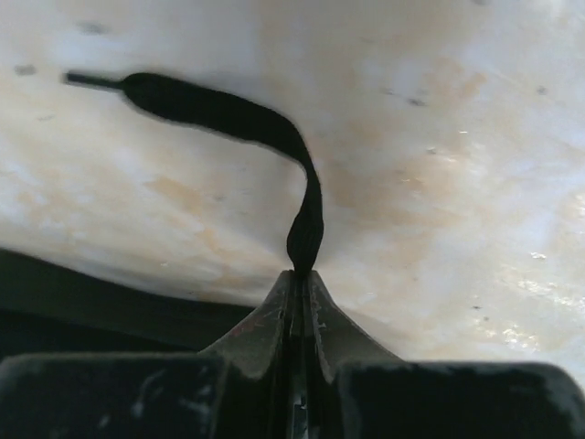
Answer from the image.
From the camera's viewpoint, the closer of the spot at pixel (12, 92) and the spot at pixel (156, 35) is the spot at pixel (156, 35).
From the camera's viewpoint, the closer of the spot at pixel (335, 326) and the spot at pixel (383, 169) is the spot at pixel (335, 326).
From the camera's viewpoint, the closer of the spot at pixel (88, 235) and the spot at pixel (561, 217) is the spot at pixel (561, 217).
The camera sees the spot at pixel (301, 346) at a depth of 87 mm.
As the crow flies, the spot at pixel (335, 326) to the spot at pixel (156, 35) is 83 mm.
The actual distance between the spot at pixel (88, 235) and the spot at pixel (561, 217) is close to 183 mm.
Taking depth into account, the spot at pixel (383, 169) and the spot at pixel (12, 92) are 118 mm apart.
